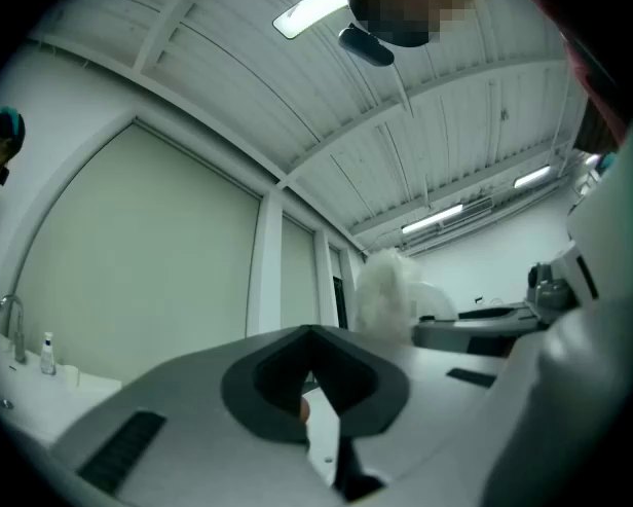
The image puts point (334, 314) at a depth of 1.85 meters.
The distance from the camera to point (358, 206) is 2.50 meters.
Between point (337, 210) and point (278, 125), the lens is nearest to point (278, 125).
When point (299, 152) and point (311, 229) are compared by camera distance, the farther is point (311, 229).
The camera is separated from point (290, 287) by 1.66 meters.
